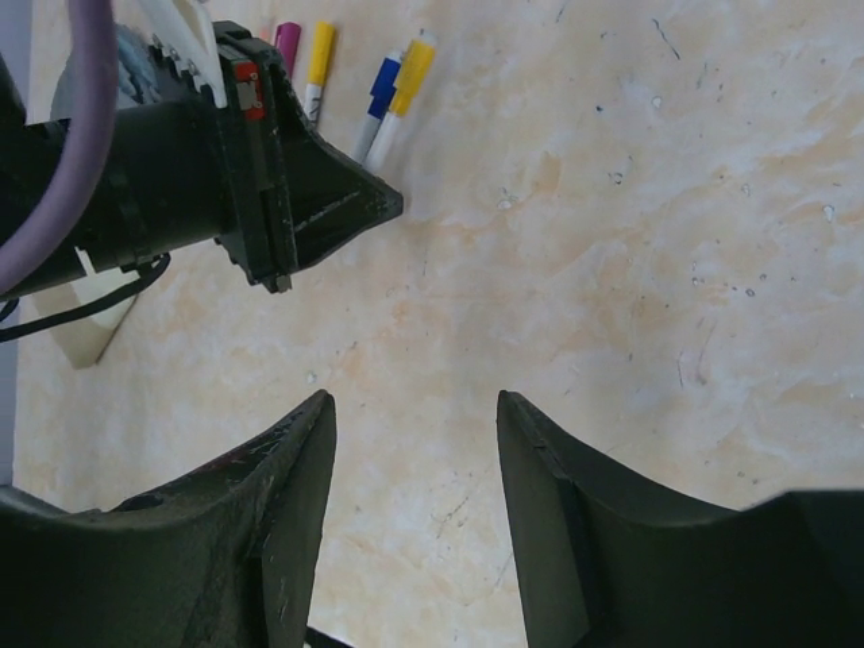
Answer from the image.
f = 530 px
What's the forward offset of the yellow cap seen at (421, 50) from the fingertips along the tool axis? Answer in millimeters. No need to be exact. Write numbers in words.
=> two hundred twenty-seven millimetres
